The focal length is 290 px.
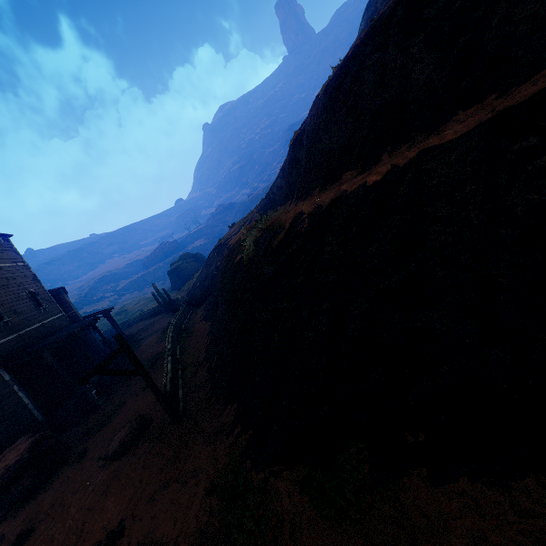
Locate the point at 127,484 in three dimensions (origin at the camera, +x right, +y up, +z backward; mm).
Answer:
(-3502, -5051, -7037)

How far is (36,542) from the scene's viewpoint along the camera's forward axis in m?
7.08

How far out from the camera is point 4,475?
9.23 metres

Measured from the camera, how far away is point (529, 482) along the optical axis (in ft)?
10.6

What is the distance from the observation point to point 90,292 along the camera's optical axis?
79.0 meters

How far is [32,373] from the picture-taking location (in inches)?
562

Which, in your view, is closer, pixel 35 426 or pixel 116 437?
pixel 116 437

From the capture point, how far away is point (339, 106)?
762 cm

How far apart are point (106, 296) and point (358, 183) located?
84802 mm

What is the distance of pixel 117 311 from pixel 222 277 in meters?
58.5

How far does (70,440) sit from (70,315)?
1531 centimetres

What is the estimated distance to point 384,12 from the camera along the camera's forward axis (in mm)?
6862

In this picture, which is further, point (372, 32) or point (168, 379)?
point (168, 379)

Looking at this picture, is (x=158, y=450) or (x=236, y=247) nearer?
(x=158, y=450)

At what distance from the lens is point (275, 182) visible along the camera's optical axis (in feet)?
82.8

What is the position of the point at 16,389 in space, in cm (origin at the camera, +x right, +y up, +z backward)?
(-1138, -513, -1299)

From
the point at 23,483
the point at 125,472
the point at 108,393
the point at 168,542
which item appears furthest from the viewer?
the point at 108,393

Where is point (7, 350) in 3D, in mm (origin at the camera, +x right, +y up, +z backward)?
(-12416, -3591, -13672)

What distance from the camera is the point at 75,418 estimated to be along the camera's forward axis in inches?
540

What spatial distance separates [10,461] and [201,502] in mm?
8470

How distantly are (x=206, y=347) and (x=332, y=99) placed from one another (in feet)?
33.6

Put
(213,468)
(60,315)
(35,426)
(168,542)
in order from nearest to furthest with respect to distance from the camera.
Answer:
1. (168,542)
2. (213,468)
3. (35,426)
4. (60,315)

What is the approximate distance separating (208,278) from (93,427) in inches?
654
